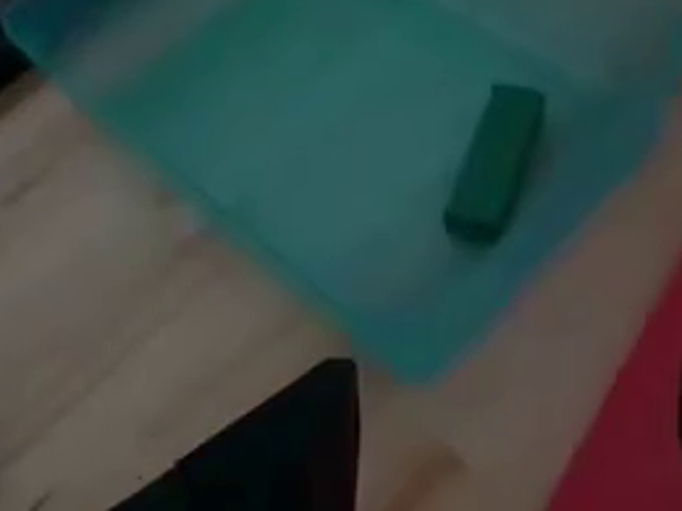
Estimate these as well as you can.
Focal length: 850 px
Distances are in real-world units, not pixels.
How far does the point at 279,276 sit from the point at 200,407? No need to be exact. 7 cm
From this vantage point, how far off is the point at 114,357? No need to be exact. 38 cm
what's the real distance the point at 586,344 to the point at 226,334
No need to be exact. 15 cm
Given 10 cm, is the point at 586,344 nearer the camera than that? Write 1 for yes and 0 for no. 0
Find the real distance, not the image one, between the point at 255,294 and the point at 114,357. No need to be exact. 7 cm
